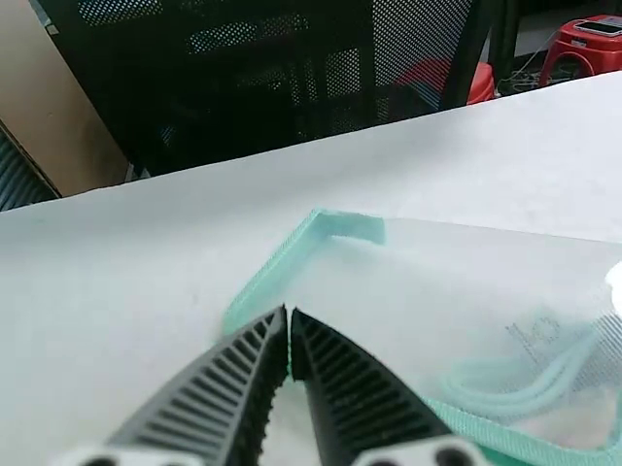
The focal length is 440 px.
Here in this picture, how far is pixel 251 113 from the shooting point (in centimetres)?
57.7

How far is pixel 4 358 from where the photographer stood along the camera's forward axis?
29.7 cm

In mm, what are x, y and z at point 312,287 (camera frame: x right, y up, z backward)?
(0, -37, -298)

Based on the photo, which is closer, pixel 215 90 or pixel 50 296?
pixel 50 296

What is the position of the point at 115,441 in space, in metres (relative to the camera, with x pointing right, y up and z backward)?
(-0.035, -0.037, -0.078)

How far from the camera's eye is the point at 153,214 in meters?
0.406

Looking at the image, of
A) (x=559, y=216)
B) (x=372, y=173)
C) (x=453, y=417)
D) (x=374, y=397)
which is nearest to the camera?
(x=374, y=397)

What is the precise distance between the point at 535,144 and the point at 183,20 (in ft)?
1.265

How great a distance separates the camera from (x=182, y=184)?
17.19 inches

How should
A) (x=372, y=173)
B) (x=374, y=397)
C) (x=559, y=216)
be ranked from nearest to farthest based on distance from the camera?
(x=374, y=397)
(x=559, y=216)
(x=372, y=173)

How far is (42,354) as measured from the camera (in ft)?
0.965

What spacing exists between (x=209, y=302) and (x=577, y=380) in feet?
0.728

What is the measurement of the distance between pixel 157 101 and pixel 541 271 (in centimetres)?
47.2

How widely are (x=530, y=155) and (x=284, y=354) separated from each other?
1.093 feet

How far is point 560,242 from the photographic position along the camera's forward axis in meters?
0.293

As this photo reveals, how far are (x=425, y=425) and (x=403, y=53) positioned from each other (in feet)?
1.790

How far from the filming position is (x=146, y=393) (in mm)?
255

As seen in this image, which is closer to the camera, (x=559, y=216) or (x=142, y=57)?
(x=559, y=216)

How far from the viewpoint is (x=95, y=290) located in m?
0.336

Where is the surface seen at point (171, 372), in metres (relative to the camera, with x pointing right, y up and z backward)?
(-0.085, -0.083, -0.264)

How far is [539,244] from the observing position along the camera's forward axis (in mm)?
295

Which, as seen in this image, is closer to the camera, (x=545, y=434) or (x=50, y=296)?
(x=545, y=434)

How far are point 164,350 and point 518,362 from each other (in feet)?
0.678
